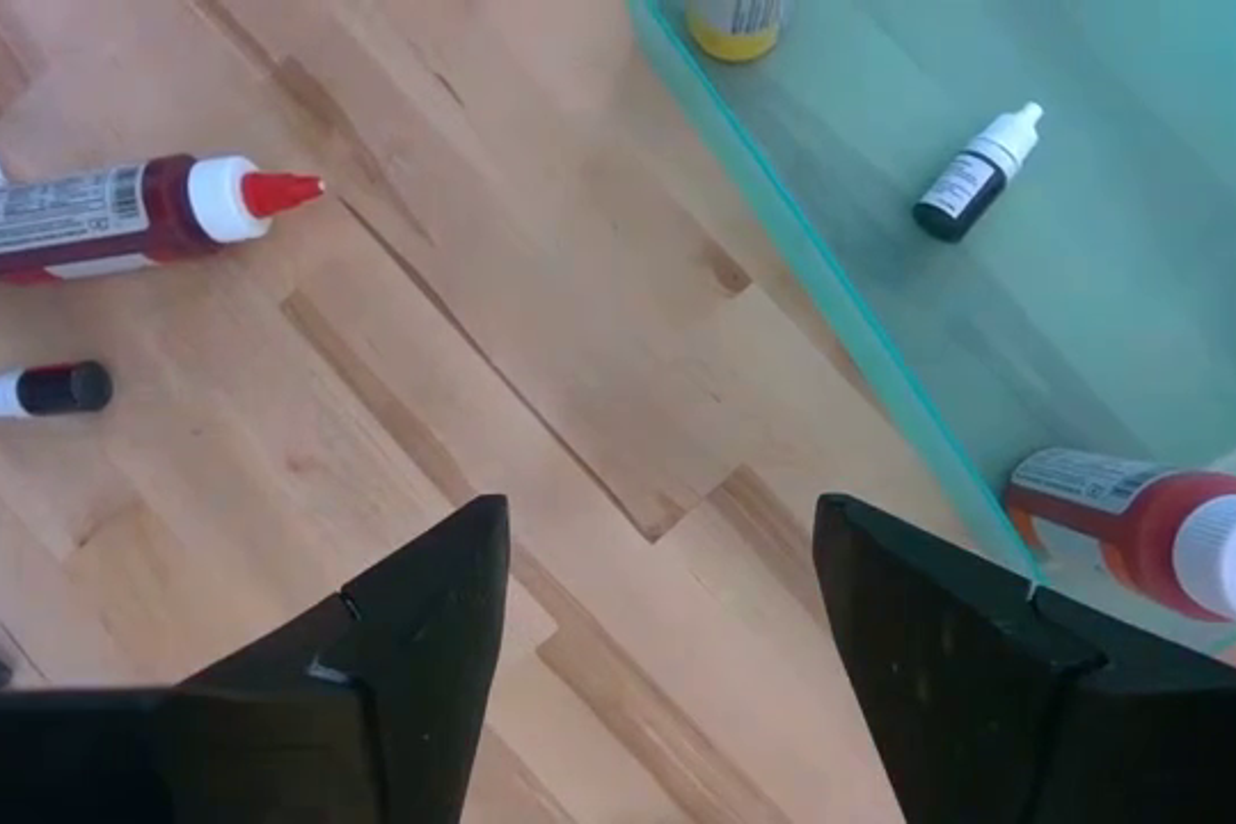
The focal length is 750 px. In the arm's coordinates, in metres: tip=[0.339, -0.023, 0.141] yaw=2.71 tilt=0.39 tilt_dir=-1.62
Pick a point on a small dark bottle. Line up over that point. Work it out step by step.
Small dark bottle: pixel (973, 172)
Spot straight below the gripper: (706, 462)
Error right in the image ≈ 0.084 m
Error up in the image ≈ 0.093 m
Image right, in the arm's axes = (cos(yaw), sin(yaw)) = (cos(2.71), sin(2.71)) = (-0.908, 0.418)
Image up, in the arm's axes = (-sin(yaw), cos(yaw)) = (-0.418, -0.908)
Move = error right × image right + error up × image up = 0.084 × (-0.908, 0.418) + 0.093 × (-0.418, -0.908) = (-0.115, -0.049) m
New position = tip + move = (0.339, -0.023) + (-0.115, -0.049) = (0.224, -0.072) m
Length of the move = √((-0.115)² + (-0.049)²) = 0.125 m
Lined up before the move (within 0.02 m)? 0.125 ≥ 0.02, so no
